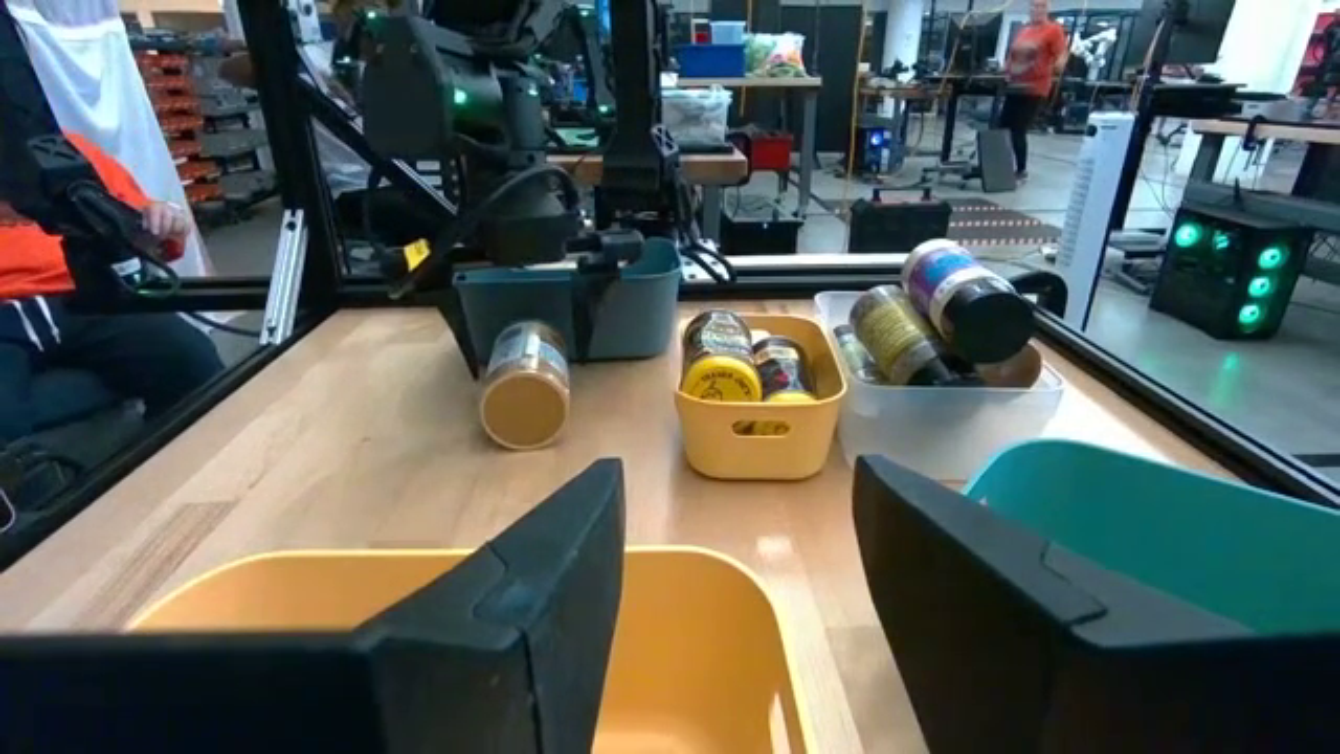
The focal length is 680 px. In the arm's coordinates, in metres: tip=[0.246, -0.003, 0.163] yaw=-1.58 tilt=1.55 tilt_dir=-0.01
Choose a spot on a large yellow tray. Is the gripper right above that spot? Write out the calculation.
Large yellow tray: pixel (700, 683)
Spot straight below the gripper: below the picture
Gap right in the picture ≈ 0.001 m
Gap up in the picture ≈ 0.104 m
Picture right, in the arm's axes = (cos(yaw), sin(yaw)) = (cos(-1.58), sin(-1.58)) = (-0.009, -1.000)
Picture up, in the arm's axes = (-sin(yaw), cos(yaw)) = (1.000, -0.009)
Move = gap right × picture right + gap up × picture up = 0.001 × (-0.009, -1.000) + 0.104 × (1.000, -0.009) = (0.104, -0.002) m
Target = tip + move = (0.246, -0.003) + (0.104, -0.002) = (0.350, -0.005) m
Length of the move = √(0.104² + (-0.002)²) = 0.104 m
Lined up (within 0.02 m)? 0.104 ≥ 0.02, so no
